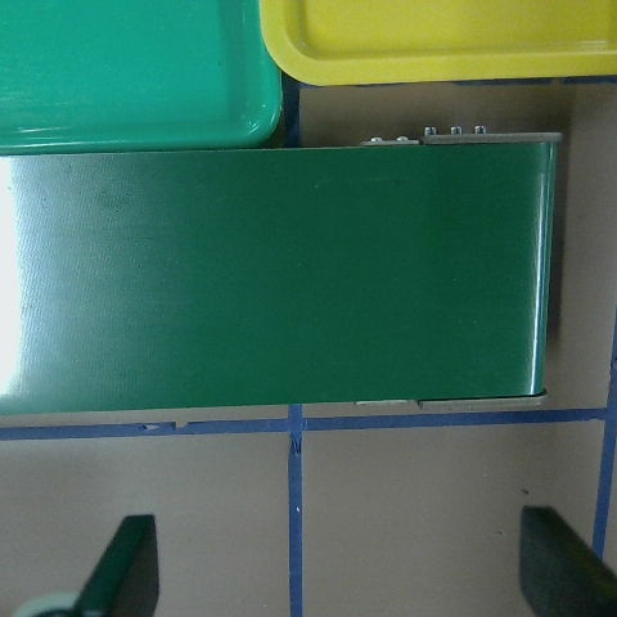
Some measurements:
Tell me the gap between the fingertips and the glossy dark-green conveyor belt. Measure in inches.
8.0 inches from the fingertips.

